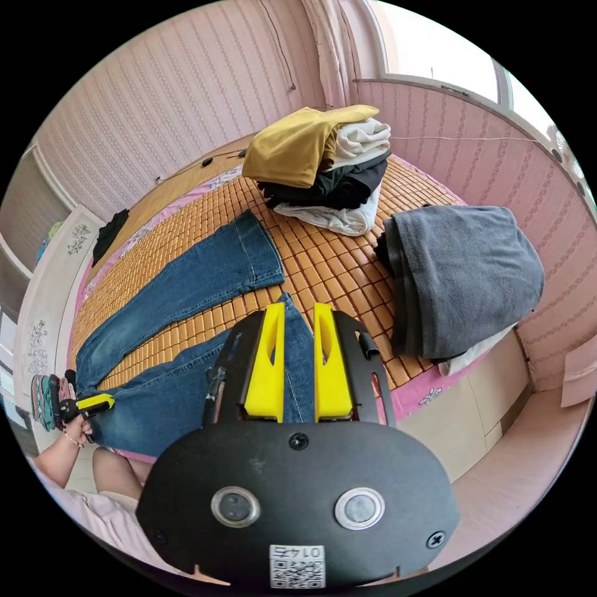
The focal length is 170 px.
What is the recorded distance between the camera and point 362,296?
0.840ft

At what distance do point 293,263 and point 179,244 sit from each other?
1.298ft

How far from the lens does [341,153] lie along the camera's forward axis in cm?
23.1

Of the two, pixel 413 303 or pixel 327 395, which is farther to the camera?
pixel 413 303

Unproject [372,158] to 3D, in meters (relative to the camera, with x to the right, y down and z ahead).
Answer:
(0.170, -0.335, 0.299)

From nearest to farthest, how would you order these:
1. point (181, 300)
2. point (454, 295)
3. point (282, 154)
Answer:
point (454, 295)
point (282, 154)
point (181, 300)

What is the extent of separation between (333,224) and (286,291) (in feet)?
0.523

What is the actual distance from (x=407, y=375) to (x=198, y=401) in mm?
322

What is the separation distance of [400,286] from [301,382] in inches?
7.20

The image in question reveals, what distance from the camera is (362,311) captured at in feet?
0.809

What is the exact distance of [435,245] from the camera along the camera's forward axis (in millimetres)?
177

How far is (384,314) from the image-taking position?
23.8 centimetres

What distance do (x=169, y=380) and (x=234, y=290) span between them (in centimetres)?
21.9

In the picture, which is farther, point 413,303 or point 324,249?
point 324,249

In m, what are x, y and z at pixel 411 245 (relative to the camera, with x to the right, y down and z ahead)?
(0.146, -0.075, 0.191)

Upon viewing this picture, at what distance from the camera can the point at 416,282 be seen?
0.176 meters

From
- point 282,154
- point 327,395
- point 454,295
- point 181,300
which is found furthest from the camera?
point 181,300

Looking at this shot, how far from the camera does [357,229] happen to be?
0.296 meters

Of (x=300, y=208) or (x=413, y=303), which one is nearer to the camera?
(x=413, y=303)

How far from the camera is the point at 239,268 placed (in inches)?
12.97

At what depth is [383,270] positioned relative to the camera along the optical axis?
0.268m

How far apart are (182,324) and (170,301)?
0.085 meters

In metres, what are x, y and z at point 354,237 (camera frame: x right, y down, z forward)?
(0.105, -0.126, 0.307)
